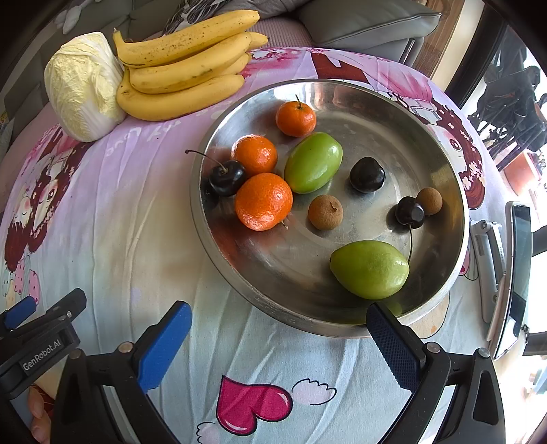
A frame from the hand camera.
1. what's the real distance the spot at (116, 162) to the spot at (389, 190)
30 cm.
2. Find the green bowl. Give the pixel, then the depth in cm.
I'd need a view that shows the green bowl, and this one doesn't.
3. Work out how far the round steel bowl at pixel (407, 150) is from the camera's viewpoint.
18 cm.
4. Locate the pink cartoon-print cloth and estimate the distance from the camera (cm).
(112, 212), 17 cm
